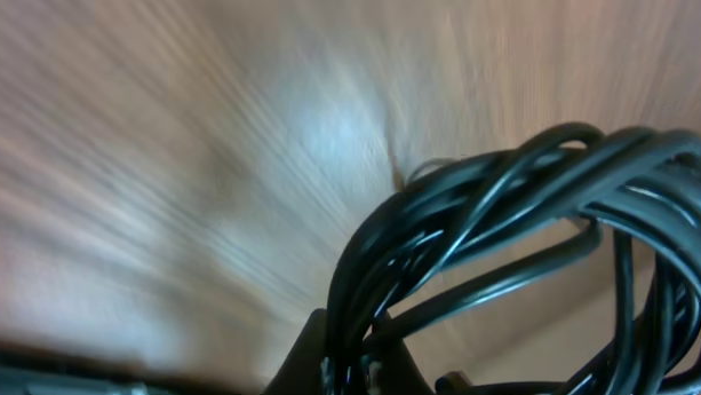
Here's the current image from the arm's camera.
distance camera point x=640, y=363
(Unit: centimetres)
Looks like 9.4cm.

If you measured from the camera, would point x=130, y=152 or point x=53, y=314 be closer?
That's point x=130, y=152.

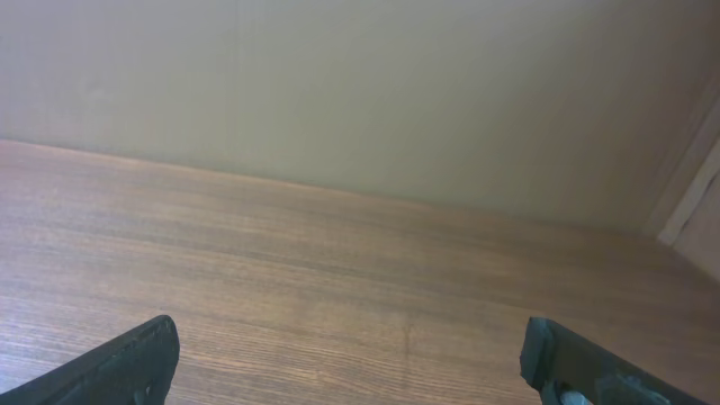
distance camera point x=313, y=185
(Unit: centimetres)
Looks like 63.4cm.

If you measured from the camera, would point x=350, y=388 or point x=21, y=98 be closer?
That's point x=350, y=388.

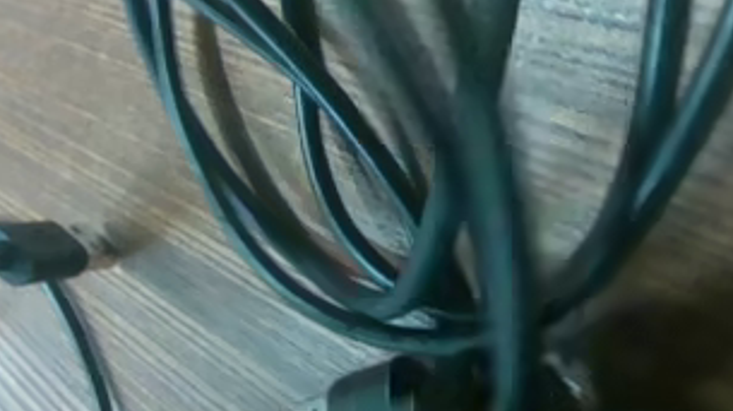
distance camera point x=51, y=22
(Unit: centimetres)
Looks like 19.2cm.

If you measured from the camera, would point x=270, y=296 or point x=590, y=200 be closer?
That's point x=590, y=200.

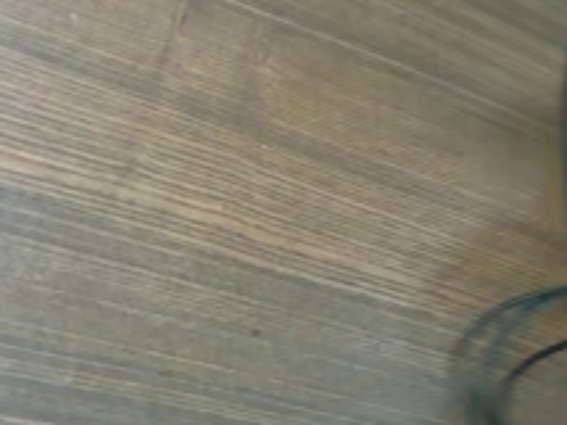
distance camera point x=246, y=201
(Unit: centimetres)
Looks like 37.6cm.

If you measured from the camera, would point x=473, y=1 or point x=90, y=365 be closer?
That's point x=90, y=365.

